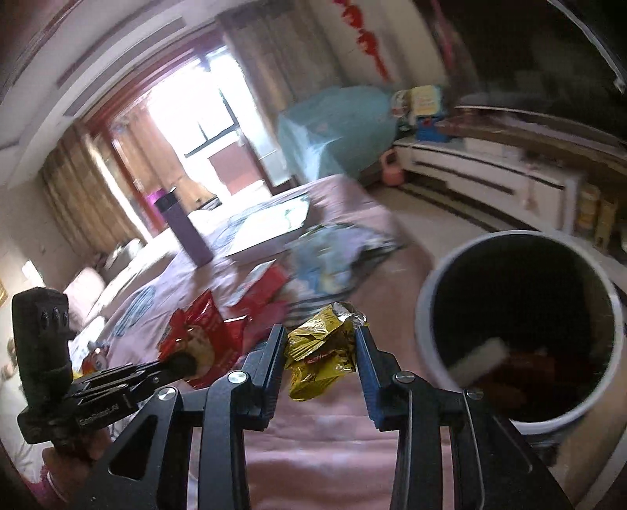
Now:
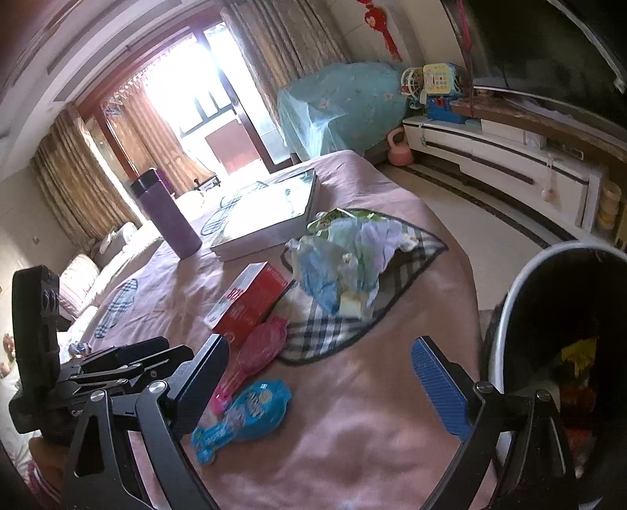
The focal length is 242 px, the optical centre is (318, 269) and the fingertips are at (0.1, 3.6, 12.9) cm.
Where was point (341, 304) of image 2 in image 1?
[325, 285]
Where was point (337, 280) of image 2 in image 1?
[321, 267]
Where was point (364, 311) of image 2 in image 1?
[340, 290]
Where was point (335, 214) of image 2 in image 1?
[322, 226]
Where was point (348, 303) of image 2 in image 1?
[328, 283]
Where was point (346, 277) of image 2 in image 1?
[326, 264]
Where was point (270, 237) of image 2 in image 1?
[273, 246]
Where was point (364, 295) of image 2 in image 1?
[338, 277]
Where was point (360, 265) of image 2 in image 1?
[336, 257]
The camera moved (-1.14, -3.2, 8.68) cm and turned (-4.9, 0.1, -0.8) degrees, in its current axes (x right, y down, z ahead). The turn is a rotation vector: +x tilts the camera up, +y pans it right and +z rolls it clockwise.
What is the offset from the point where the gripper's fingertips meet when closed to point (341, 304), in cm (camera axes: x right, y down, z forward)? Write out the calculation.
Match in image 1: (325, 285)
Lens distortion: small
With the camera's turn undone = (325, 285) rotated by (4.9, -0.1, 0.8) degrees = (324, 264)
Shift in y = 264 - 304 = -40 px
Pixels from centre = 264 - 269 = -5 px
Depth = (focal length * move down - pixels from centre * move ahead) / shift = (242 * (-3.2) - (-5) * 8.68) / (-40) = (-774.4 - (-43.4)) / (-40) = -731 / (-40) = 18.3 cm
Right of the camera = (x - centre x) * depth / focal length = (341 - 318) * 18.3 / 242 = 1.7 cm
Down from the camera = (y - centre y) * depth / focal length = (304 - 269) * 18.3 / 242 = 2.6 cm
From the fingertips = (right, down, depth) - fingertips = (1.7, 2.6, 18.3) - (0.1, 3.6, 12.9) = (1.6, -1.0, 5.4) cm
Between the fingers? no
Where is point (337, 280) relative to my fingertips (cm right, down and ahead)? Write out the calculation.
Match in image 1: (321, 267)
Lens distortion: small
With the camera's turn undone = (321, 267) rotated by (4.9, -0.1, 0.8) degrees = (321, 246)
Shift in y = 246 - 280 = -34 px
Pixels from centre = 246 - 269 = -23 px
Depth = (focal length * move down - pixels from centre * move ahead) / shift = (242 * (-3.2) - (-23) * 8.68) / (-34) = (-774.4 - (-199.64)) / (-34) = -574.76 / (-34) = 16.9 cm
Right of the camera = (x - centre x) * depth / focal length = (337 - 318) * 16.9 / 242 = 1.3 cm
Down from the camera = (y - centre y) * depth / focal length = (280 - 269) * 16.9 / 242 = 0.8 cm
From the fingertips = (right, down, depth) - fingertips = (1.3, 0.8, 16.9) - (0.1, 3.6, 12.9) = (1.2, -2.8, 4.0) cm
Between the fingers? no
